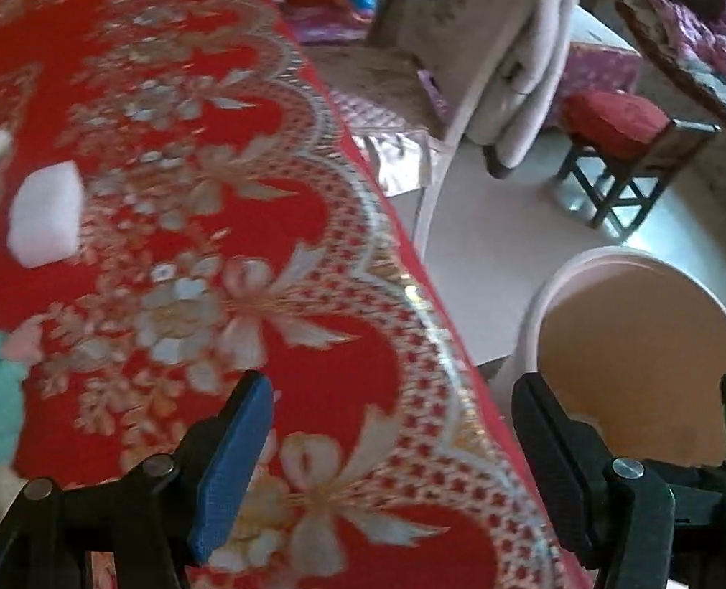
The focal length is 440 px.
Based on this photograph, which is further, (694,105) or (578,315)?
(694,105)

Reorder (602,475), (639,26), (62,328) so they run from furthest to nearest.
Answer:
(639,26), (62,328), (602,475)

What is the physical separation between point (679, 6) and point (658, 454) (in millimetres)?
2434

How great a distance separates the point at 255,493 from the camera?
17.6 centimetres

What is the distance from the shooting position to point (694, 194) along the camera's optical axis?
1570 millimetres

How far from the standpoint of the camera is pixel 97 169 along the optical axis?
0.26 m

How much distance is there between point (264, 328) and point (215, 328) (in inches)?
1.01

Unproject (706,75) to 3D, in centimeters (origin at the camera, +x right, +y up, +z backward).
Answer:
(168.7, 107.2, -149.3)

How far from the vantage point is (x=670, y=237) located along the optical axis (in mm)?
1389

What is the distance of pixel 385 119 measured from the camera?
0.77 meters

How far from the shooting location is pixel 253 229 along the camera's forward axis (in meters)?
0.25

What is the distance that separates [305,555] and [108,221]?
21.9 cm

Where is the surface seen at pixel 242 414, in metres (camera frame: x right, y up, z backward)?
(-0.028, -0.028, -0.099)

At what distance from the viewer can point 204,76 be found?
331mm

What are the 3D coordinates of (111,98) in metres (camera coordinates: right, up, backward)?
(-0.218, 0.163, -0.307)

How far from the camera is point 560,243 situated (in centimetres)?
128.2

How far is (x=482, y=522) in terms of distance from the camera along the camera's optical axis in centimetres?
17.7

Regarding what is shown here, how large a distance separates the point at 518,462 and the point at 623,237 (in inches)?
56.55

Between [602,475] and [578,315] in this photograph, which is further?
[578,315]

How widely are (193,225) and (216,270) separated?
37 millimetres

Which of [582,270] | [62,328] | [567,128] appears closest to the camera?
[62,328]

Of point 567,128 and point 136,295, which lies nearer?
point 136,295

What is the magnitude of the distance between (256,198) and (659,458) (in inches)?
18.50
